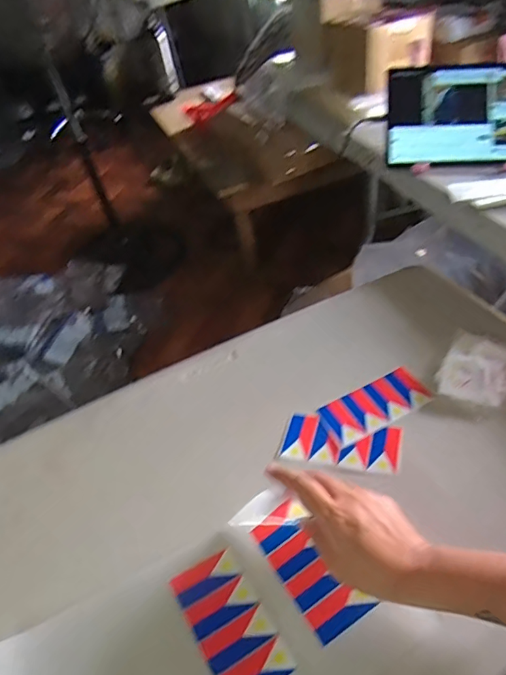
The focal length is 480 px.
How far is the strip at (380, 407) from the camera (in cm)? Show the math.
Edge pixels: (326, 430), (422, 384)
Physical size ~ 12.4 cm
Apparent size = sqrt((422 - 326)**2 + (430 - 384)**2) = 106 px
Distance = focal length * physical size / apparent size = 480 * 12.4 / 106 = 56.2 cm
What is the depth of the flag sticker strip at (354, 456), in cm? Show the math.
Edge pixels: (284, 435), (401, 452)
Physical size ~ 13.1 cm
Apparent size = sqrt((401 - 284)**2 + (452 - 435)**2) = 118 px
Distance = focal length * physical size / apparent size = 480 * 13.1 / 118 = 53.3 cm
